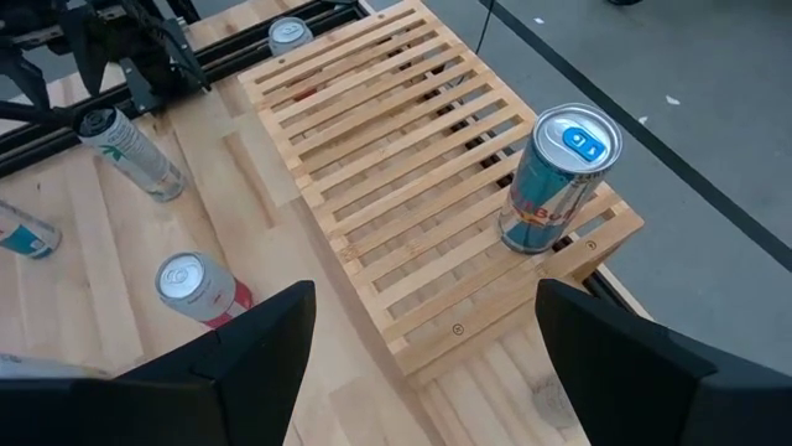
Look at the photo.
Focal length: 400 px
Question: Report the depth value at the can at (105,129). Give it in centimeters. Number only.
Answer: 48.0

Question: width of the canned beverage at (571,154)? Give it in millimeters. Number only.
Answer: 49

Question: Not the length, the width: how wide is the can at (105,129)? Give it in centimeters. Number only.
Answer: 5.6

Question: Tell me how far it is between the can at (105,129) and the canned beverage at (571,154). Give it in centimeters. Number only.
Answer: 51.8

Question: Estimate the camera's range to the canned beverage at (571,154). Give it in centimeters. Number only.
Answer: 23.9

